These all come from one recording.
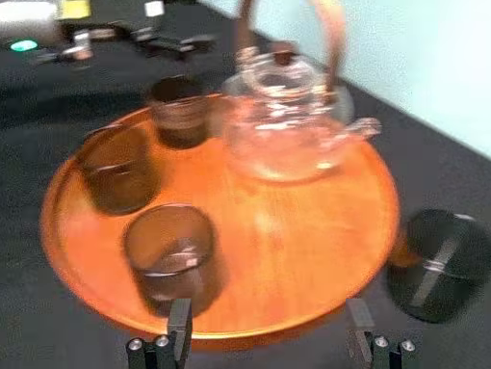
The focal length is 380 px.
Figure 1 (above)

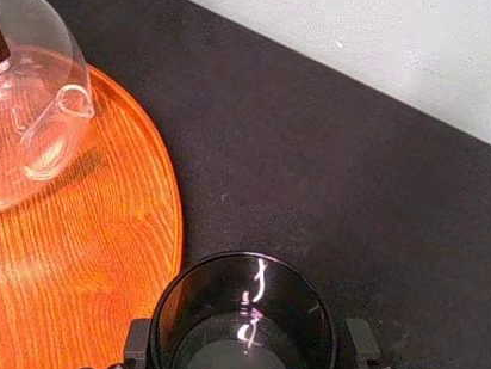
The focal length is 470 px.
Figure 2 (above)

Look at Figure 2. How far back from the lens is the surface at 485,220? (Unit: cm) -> 26.4
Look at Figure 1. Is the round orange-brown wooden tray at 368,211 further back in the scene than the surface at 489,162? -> No
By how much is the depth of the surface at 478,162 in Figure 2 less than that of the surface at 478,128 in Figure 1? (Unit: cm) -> 15.1
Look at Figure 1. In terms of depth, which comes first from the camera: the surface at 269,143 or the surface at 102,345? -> surface at 102,345
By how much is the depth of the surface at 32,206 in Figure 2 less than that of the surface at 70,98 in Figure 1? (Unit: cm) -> 27.7
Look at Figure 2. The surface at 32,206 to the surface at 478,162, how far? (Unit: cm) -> 26.4
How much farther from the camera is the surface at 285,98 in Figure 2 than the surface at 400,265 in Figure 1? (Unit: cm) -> 4.2
